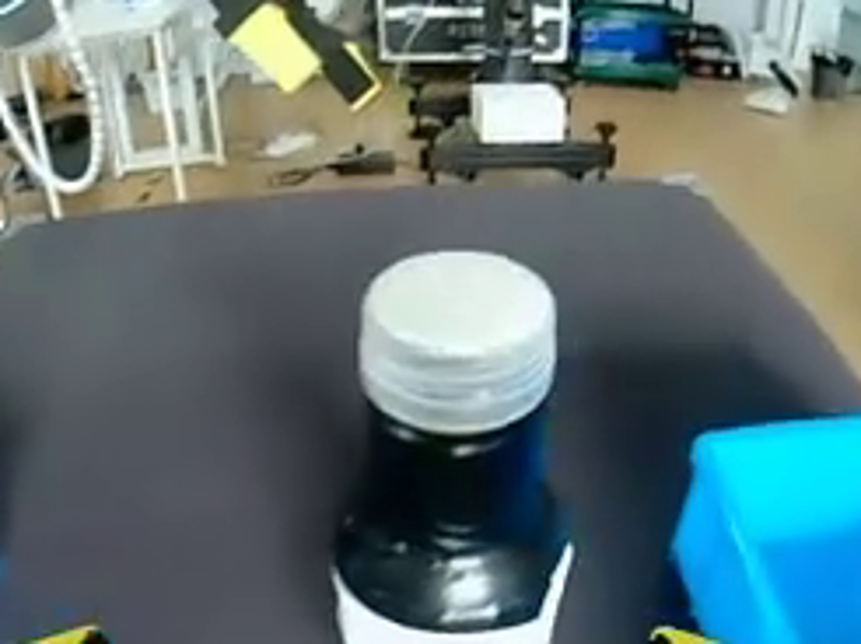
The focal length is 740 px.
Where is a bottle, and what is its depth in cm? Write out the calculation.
Pixel: (456, 554)
Edge pixels: (341, 528), (565, 528)
Apparent span = 565 - 341 = 224 px
Actual span ≈ 5.6 cm
Distance = focal length × actual span / apparent span = 740 × 5.6 / 224 = 18.5 cm
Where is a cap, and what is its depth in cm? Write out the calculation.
Pixel: (456, 327)
Edge pixels: (362, 343), (554, 343)
Apparent span = 554 - 362 = 192 px
Actual span ≈ 3.8 cm
Distance = focal length × actual span / apparent span = 740 × 3.8 / 192 = 14.6 cm
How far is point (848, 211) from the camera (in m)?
2.44
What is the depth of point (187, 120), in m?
2.74
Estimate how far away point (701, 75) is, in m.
3.74
